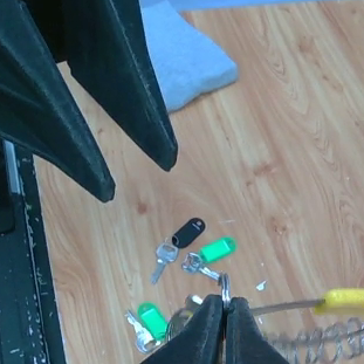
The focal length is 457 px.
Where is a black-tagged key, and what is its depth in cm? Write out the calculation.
Location: (185, 231)
Edges: (175, 246), (202, 219)
Apparent size = √((202 - 175)² + (246 - 219)²) = 38 px
Physical size ≈ 4.7 cm
Distance = focal length × physical size / apparent size = 457 × 4.7 / 38 = 56.5 cm
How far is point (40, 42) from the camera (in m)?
0.146
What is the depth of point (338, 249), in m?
0.577
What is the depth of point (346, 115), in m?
0.682
